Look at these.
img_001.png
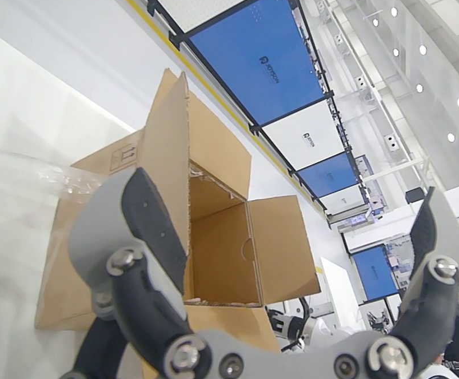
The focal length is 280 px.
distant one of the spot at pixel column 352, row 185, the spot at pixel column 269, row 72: The spot at pixel column 352, row 185.
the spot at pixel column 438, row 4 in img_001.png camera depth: 4.71m.
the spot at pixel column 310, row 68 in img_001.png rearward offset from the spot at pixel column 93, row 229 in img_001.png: 2.69m.
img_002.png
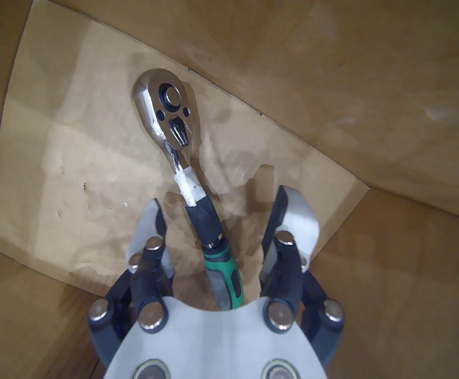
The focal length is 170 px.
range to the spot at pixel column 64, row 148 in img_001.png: 0.49m.
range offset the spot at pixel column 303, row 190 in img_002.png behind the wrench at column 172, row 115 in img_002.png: 0.04m.
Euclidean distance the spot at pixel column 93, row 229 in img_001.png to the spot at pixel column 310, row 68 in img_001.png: 3.13m.
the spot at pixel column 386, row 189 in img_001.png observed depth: 6.46m.
